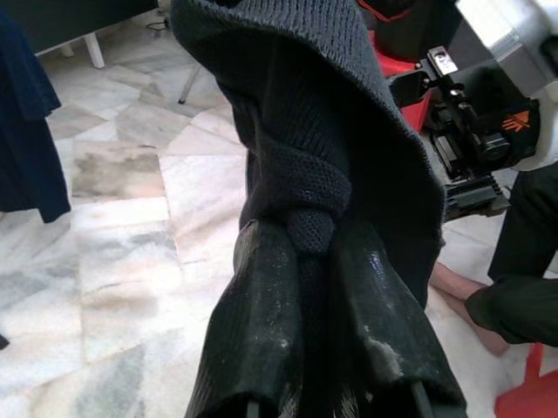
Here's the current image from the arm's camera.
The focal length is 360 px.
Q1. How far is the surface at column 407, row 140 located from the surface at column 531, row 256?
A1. Approximately 95.2 centimeters

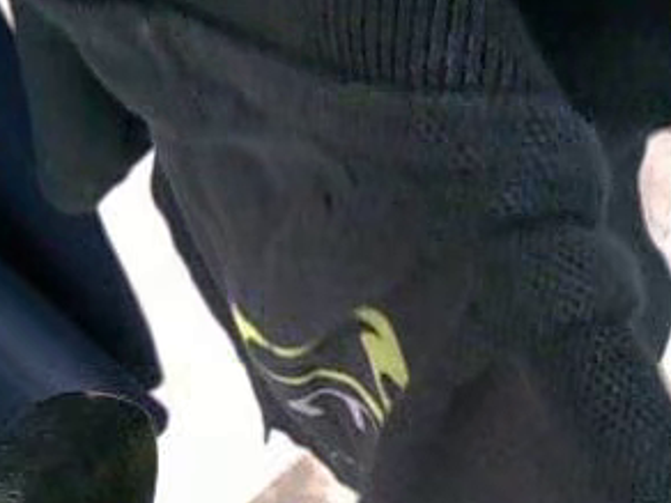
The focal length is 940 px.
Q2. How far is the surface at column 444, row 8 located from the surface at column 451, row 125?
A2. Approximately 0.9 centimeters

